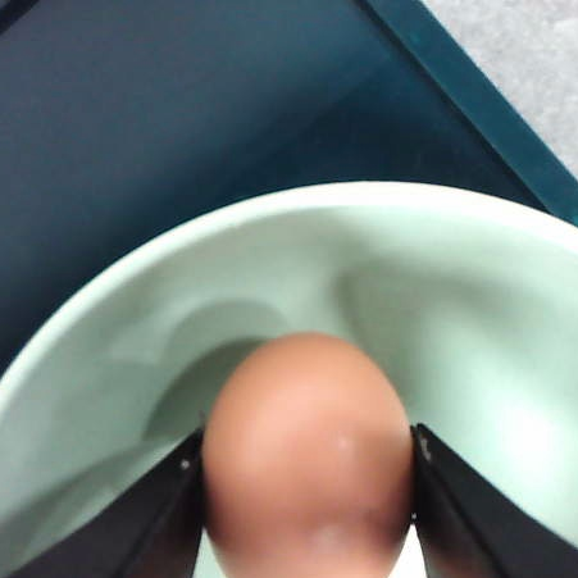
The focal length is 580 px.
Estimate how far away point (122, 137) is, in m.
0.142
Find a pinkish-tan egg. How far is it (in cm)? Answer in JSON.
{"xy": [308, 467], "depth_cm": 9.5}
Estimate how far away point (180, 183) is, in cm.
14.2
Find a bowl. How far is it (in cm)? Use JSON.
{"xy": [503, 333], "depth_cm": 12.1}
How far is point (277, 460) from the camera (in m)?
0.095
